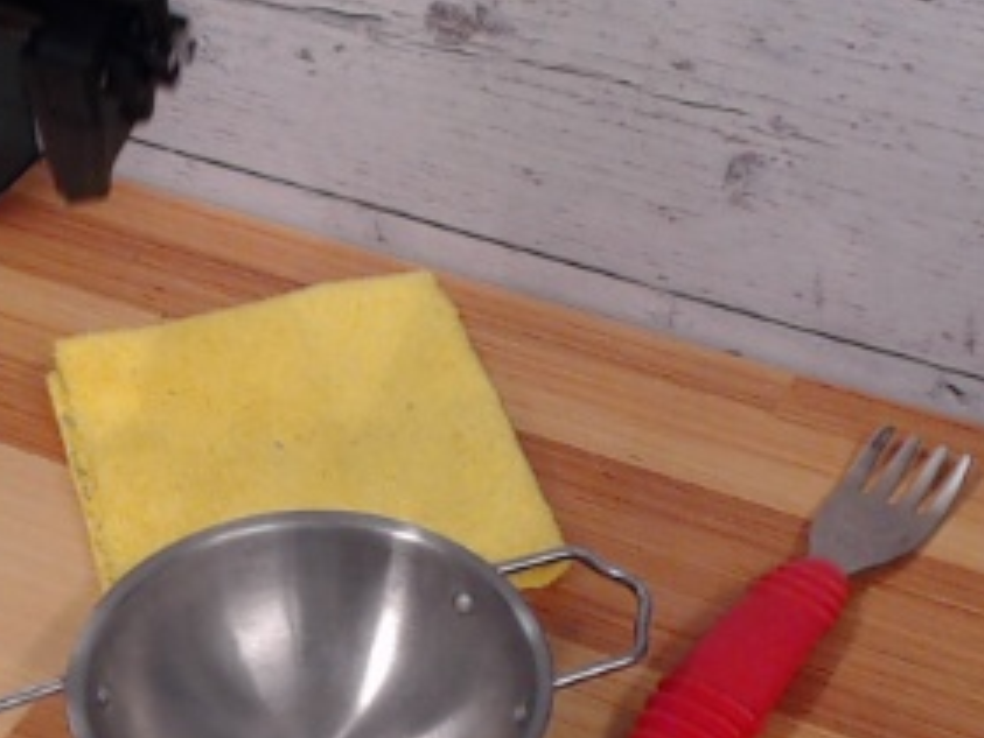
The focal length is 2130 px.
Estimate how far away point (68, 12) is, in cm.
38.3
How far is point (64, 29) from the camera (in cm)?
38.2
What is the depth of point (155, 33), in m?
0.384
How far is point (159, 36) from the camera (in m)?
0.384
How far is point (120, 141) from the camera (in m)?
0.428
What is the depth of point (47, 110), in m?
0.398
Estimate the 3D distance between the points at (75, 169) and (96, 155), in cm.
0.9
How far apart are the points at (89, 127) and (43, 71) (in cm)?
1.5
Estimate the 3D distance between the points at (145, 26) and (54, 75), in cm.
1.9
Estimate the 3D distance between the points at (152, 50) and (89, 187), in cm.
4.2
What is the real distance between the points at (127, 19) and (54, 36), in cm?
1.4
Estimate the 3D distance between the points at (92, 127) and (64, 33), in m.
0.021
